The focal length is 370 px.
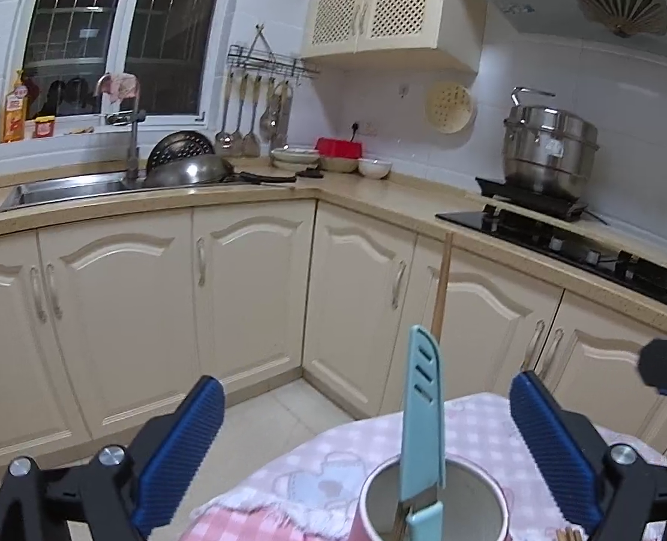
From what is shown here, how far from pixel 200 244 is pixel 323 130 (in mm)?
1104

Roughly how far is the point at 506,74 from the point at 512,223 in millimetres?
697

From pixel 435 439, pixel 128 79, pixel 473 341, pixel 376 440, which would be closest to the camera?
pixel 435 439

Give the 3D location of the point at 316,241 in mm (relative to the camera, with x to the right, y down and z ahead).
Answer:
(-58, -99, 1245)

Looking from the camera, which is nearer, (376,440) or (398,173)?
(376,440)

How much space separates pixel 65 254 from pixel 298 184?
75.4 centimetres

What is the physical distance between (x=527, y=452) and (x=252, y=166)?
1.452 metres

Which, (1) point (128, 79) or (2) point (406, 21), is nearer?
(1) point (128, 79)

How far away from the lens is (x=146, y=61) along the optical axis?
1195mm

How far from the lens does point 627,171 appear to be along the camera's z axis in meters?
0.926

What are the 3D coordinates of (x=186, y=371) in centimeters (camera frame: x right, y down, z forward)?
(-47.4, 31.6, 108.3)

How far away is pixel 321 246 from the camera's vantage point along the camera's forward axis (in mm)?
1233

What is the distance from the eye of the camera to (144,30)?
1127 mm

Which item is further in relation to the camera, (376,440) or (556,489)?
(376,440)

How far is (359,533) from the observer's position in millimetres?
150

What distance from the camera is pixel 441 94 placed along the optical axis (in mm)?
1367

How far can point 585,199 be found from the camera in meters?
1.066

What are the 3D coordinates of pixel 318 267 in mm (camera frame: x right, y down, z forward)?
(-52, -10, 1264)

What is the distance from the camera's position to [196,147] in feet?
3.861

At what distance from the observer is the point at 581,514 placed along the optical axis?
5.5 cm

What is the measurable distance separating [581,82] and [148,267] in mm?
1515

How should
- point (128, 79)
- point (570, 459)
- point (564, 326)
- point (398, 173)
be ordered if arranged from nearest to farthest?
1. point (570, 459)
2. point (564, 326)
3. point (128, 79)
4. point (398, 173)

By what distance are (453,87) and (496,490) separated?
149.6 cm
